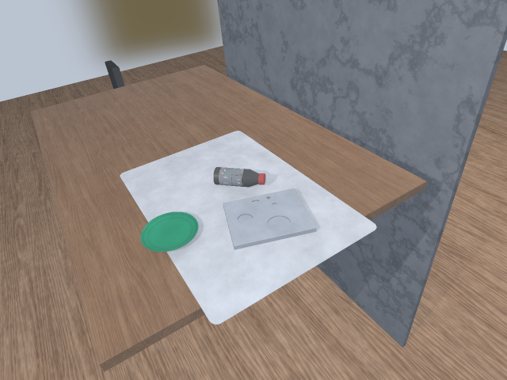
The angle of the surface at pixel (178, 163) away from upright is 90 degrees.
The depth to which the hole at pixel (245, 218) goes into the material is 4 mm.
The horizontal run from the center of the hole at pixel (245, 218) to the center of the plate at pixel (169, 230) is 176 mm.
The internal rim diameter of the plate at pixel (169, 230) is 128 mm.
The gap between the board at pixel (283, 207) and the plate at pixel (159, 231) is 67 mm.
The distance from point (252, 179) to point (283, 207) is 122 mm.
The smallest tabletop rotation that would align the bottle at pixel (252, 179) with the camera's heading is 73 degrees.
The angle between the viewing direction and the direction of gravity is 53 degrees.
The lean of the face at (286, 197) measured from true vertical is 90 degrees.
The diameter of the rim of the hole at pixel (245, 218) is 37 mm.
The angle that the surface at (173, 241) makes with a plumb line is 88 degrees.
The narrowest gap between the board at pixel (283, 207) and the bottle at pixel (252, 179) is 34 mm.
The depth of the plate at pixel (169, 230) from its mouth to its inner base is 8 mm.
